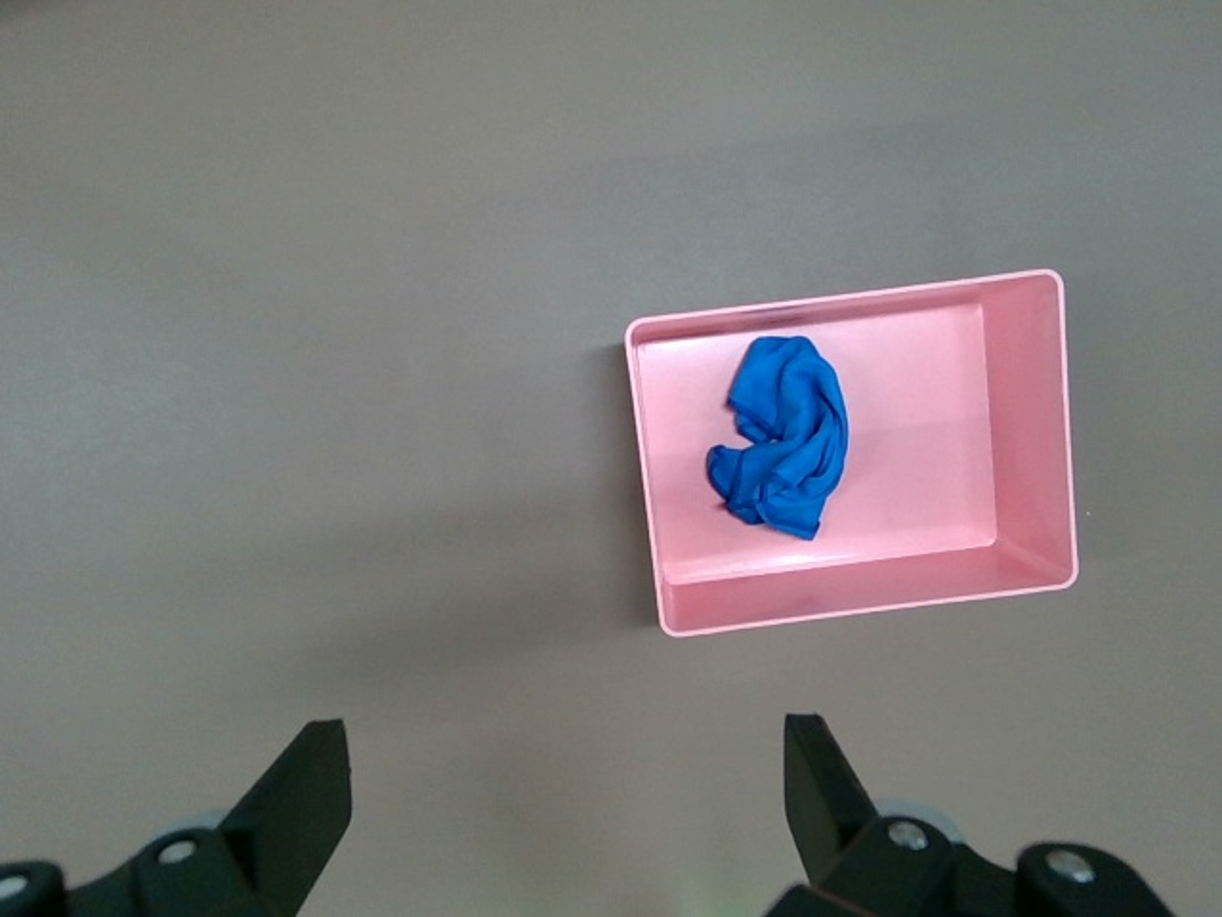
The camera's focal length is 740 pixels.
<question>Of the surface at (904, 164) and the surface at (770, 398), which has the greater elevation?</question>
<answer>It's the surface at (770, 398).</answer>
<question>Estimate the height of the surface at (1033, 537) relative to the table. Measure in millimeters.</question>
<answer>Its height is 42 mm.</answer>
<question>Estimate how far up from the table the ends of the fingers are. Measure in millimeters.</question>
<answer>I'd estimate 479 mm.</answer>
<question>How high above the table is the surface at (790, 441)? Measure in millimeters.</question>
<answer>Its height is 37 mm.</answer>
